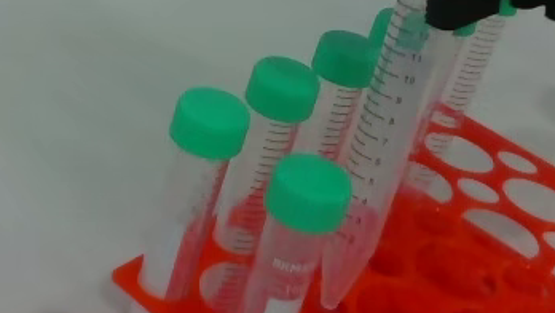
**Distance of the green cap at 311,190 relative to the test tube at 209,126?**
The 3D distance between the test tube at 209,126 and the green cap at 311,190 comes to 3.3 cm.

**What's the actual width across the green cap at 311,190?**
A gripper closing on the green cap at 311,190 needs an opening of about 1.9 cm.

